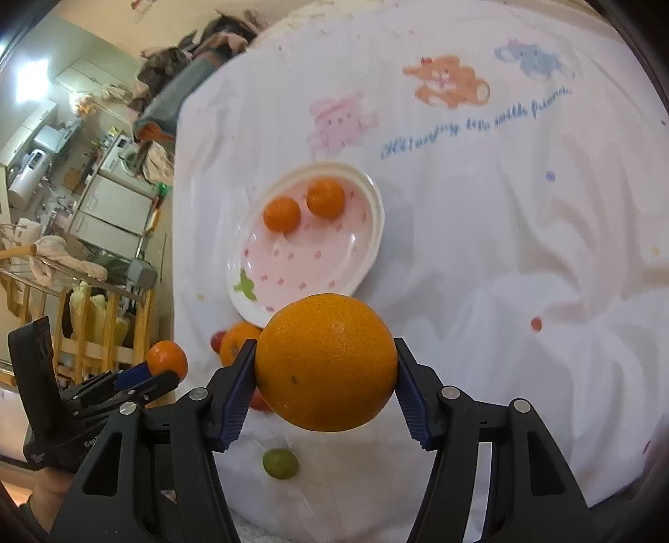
Q1. The white printed tablecloth at x=502, y=251 is how far from the camera?
A1. The camera is 17.0 cm from the white printed tablecloth at x=502, y=251.

Q2. How far is the white printed tablecloth at x=502, y=251 from the green fruit at x=280, y=463?
A2. Close to 25.9 cm.

Q3. Could you estimate how far the green fruit at x=280, y=463 is from the camera?
A3. About 18.3 cm from the camera.

Q4. Check whether the distance from the camera to pixel x=222, y=187 exceeds 26 cm. Answer yes or no.
A4. yes

